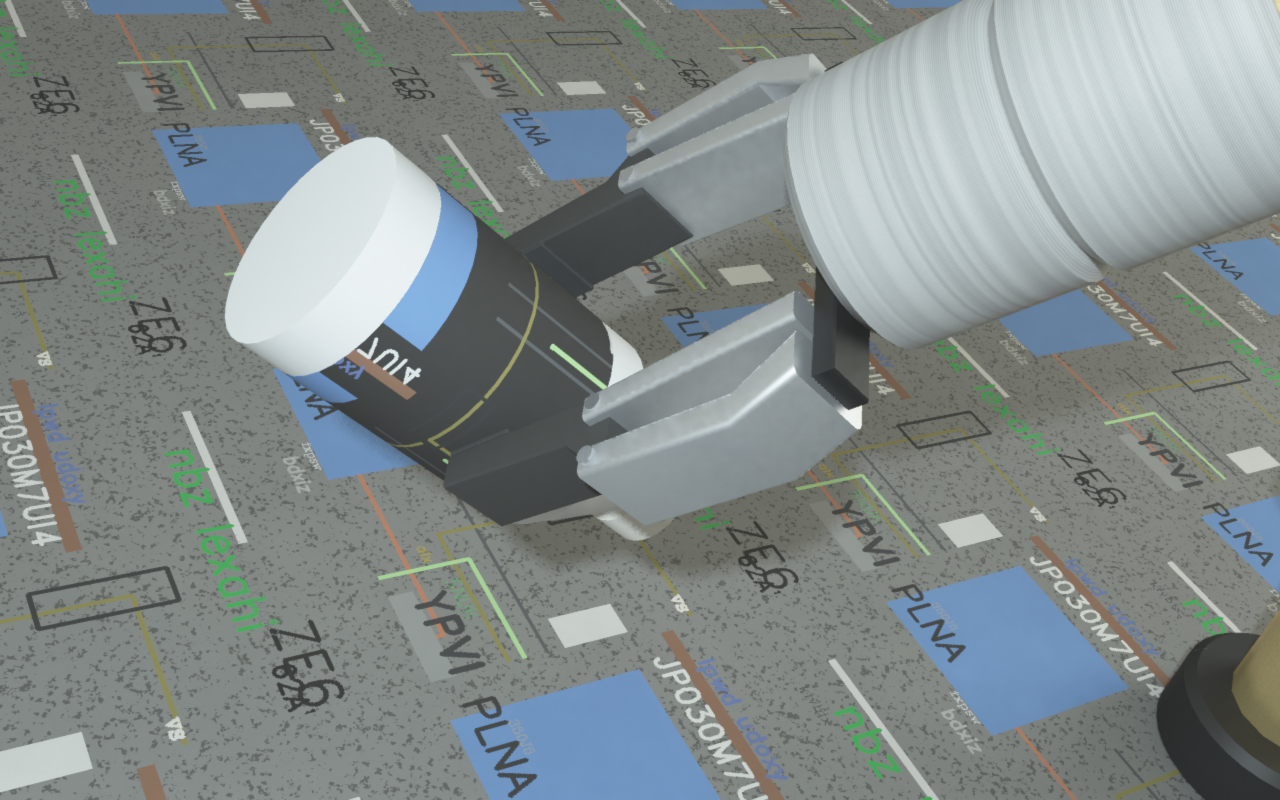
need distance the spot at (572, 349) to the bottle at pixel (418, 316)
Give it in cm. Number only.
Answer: 4.8
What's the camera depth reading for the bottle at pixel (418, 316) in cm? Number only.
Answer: 35.2
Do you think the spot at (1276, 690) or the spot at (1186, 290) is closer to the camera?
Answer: spot at (1276, 690)
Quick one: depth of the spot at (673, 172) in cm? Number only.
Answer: 37.9
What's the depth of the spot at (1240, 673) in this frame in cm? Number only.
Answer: 63.8
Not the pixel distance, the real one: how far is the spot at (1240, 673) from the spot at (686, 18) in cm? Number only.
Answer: 68.9
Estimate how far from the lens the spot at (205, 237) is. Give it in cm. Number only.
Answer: 77.7
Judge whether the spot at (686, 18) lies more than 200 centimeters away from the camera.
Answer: No.
